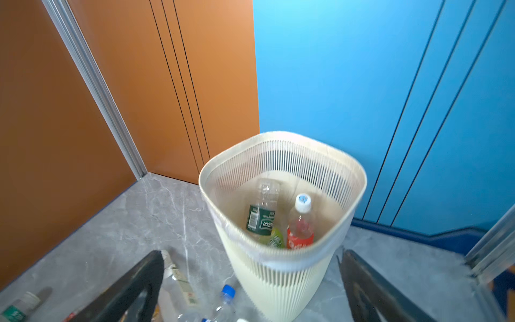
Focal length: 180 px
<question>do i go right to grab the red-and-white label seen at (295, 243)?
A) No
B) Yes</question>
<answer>B</answer>
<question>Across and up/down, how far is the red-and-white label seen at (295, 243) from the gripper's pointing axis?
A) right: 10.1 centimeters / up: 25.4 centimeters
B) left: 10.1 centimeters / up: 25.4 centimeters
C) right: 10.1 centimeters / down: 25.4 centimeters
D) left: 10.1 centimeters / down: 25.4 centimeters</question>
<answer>C</answer>
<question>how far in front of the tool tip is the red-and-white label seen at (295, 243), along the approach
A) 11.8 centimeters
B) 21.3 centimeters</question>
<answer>B</answer>
